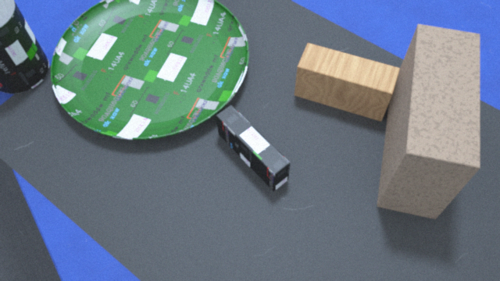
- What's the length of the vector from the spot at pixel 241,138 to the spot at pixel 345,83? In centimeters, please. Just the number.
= 13.5
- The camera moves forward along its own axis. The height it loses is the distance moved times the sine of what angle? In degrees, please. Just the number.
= 59
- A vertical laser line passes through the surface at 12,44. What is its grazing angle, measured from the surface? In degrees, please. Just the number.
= 0
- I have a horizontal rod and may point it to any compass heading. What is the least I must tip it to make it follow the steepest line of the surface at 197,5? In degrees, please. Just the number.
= 25
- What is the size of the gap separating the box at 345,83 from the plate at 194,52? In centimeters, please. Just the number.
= 6.3
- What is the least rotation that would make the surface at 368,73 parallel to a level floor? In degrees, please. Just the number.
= 0
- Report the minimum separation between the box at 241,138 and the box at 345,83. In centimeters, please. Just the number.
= 8.4
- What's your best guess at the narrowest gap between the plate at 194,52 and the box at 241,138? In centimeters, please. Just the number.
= 1.4
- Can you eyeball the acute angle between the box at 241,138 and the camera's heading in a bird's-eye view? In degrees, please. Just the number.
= 39
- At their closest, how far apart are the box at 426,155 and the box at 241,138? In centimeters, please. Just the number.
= 9.9
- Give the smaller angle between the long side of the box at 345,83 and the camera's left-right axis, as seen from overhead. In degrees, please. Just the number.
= 21
